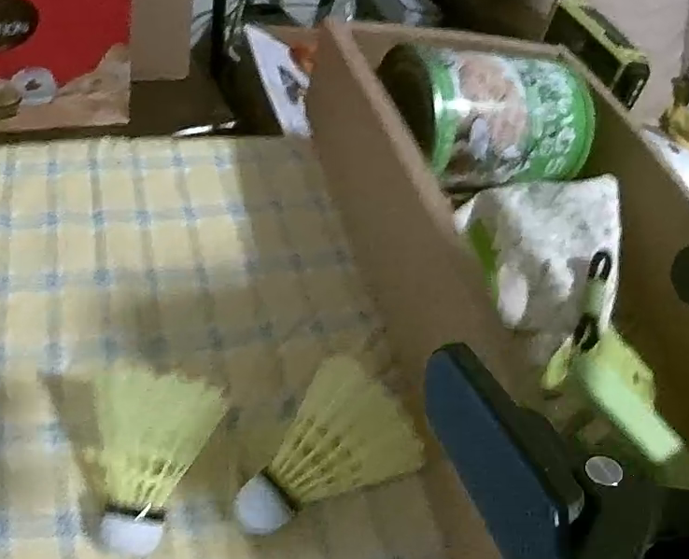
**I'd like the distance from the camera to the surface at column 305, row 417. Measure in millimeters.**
The depth is 252 millimeters.

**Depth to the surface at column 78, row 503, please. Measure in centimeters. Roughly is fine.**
It's roughly 22 centimeters from the lens.

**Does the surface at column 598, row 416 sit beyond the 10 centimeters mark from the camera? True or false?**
True

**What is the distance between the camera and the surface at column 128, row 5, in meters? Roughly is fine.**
The depth is 0.53 meters.

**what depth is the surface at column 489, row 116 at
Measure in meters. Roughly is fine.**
The surface at column 489, row 116 sits about 0.35 meters away.

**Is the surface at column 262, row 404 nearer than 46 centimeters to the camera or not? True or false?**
True

